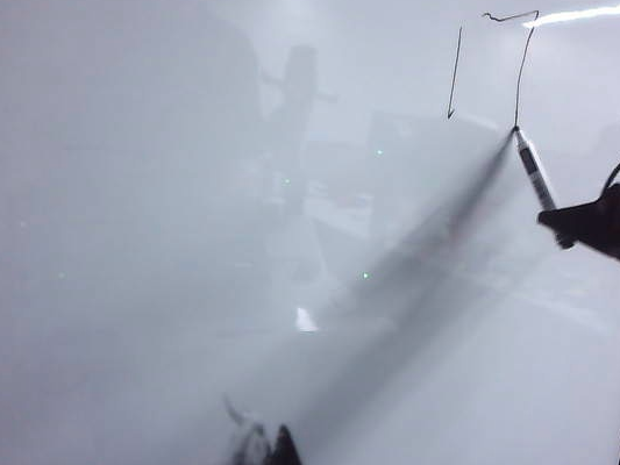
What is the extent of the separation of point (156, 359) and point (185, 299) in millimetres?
51

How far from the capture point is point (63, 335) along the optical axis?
372mm

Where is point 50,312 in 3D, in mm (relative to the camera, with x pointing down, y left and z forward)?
(55, 178, 367)

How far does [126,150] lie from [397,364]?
314 millimetres

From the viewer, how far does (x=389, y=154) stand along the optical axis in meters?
0.455

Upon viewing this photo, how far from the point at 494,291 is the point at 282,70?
0.317 m

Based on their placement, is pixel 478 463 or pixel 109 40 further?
pixel 478 463

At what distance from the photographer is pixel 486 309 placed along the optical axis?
0.546 meters

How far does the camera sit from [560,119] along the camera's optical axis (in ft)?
1.729

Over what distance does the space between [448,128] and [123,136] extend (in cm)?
27.8

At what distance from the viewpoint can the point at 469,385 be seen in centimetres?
55.6

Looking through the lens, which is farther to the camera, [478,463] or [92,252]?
[478,463]

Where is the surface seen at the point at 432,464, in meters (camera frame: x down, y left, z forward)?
(0.243, -0.128, 0.552)

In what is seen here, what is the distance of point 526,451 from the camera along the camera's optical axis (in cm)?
61.1

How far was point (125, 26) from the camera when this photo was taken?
0.341 m

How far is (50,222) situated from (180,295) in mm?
104

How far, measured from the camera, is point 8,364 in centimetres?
36.2

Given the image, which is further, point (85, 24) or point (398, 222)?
point (398, 222)

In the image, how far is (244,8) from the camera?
0.372 meters

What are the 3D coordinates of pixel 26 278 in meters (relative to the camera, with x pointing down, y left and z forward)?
(0.031, 0.188, 0.356)

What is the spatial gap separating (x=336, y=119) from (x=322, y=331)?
0.183m
